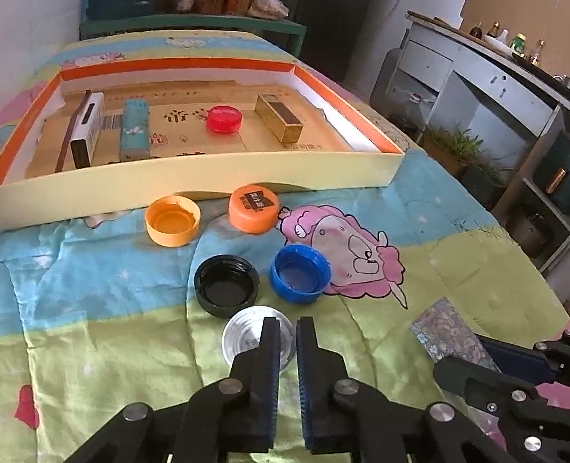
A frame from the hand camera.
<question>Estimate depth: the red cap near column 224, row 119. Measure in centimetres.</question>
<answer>24.2</answer>
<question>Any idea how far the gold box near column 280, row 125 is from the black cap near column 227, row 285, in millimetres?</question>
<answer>164</answer>
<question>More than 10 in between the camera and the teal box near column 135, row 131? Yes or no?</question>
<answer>no</answer>
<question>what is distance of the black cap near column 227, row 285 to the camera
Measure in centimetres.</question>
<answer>14.2</answer>
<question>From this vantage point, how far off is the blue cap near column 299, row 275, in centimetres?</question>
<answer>16.0</answer>
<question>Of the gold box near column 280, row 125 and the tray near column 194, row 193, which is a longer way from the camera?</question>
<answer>gold box</answer>
